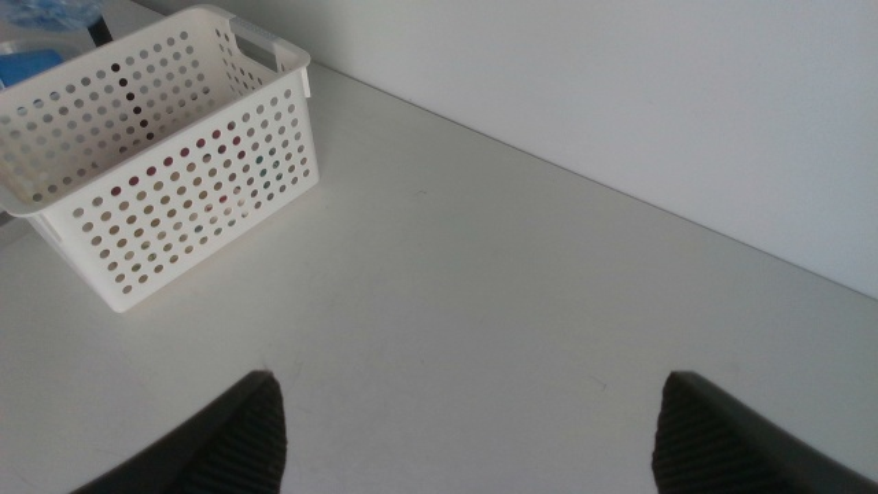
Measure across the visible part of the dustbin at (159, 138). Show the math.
Actual size: about 21.9 cm
Edge pixels: (100, 48), (228, 242)
Size in pixels = sqrt((228 - 100)^2 + (242 - 48)^2) = 232 px
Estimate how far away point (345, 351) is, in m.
0.53
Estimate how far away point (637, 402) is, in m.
0.49
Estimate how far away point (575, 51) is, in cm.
57.0
